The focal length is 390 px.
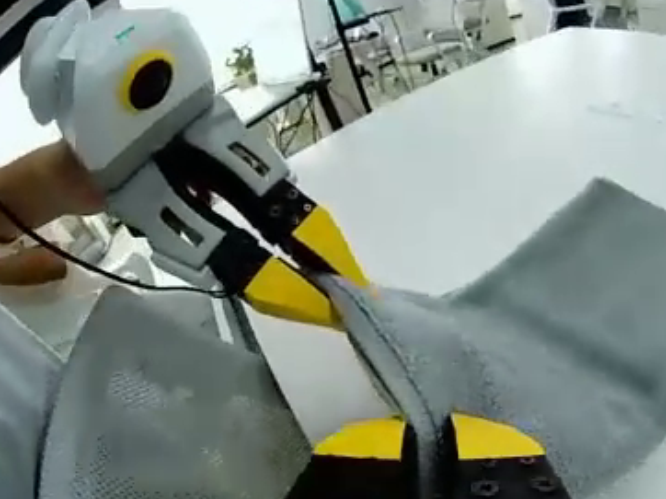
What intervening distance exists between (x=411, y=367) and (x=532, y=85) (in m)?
0.700

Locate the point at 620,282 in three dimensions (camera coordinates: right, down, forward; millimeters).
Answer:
(209, 26, 229)

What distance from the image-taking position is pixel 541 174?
39.9cm

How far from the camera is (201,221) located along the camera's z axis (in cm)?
17.3

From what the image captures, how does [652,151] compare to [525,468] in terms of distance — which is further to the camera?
[652,151]

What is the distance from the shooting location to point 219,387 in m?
0.308

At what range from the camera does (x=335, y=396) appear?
0.297m

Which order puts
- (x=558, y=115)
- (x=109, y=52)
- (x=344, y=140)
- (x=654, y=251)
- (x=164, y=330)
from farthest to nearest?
(x=344, y=140), (x=558, y=115), (x=164, y=330), (x=654, y=251), (x=109, y=52)

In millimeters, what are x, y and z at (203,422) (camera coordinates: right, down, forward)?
(-108, 133, 274)

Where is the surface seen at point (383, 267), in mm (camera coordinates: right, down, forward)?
(51, 19, 395)

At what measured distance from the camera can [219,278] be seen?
0.170 m

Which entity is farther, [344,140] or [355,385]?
[344,140]

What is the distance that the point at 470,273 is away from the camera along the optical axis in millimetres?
333

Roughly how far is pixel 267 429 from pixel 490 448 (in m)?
0.247

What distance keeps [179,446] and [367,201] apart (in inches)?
14.84

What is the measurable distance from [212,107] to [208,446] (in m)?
0.234

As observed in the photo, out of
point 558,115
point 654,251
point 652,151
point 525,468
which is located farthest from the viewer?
point 558,115

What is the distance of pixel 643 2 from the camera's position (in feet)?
5.351

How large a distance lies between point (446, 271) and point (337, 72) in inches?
88.26

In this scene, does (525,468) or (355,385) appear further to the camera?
(355,385)

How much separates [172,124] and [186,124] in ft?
0.047

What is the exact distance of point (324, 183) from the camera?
625 millimetres

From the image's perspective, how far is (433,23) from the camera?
9.744 ft
